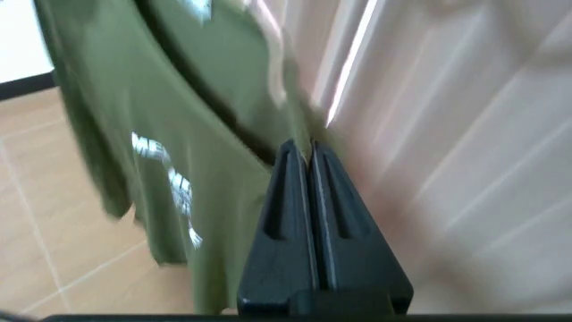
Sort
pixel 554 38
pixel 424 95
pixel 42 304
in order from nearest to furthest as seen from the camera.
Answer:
1. pixel 554 38
2. pixel 424 95
3. pixel 42 304

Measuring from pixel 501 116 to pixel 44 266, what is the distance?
4.372 ft

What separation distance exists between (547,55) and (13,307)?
56.43 inches

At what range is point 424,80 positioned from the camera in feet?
1.812

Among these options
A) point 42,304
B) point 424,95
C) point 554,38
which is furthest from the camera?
point 42,304

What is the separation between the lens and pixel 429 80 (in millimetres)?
547

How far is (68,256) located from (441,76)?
1.222 metres

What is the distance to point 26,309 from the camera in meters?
0.873

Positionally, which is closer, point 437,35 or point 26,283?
point 437,35

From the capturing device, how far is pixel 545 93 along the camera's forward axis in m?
0.448

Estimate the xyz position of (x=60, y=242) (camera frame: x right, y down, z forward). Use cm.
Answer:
(-78.9, 27.9, 99.9)

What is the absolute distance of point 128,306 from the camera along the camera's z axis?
2.956ft

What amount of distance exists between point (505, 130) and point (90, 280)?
120.1cm

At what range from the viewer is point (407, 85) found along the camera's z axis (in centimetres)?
57.9

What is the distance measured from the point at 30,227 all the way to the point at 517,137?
1442 mm

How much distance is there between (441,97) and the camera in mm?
548

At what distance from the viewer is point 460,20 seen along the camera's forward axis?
0.472 m

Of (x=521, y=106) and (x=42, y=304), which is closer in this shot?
(x=521, y=106)

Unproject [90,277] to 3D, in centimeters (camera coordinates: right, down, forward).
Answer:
(-64.3, 37.9, 94.4)

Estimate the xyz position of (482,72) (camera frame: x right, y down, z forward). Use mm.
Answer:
(335, -155, 486)

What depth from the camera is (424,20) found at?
19.95 inches

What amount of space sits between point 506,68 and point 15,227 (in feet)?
4.851

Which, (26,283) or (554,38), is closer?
(554,38)
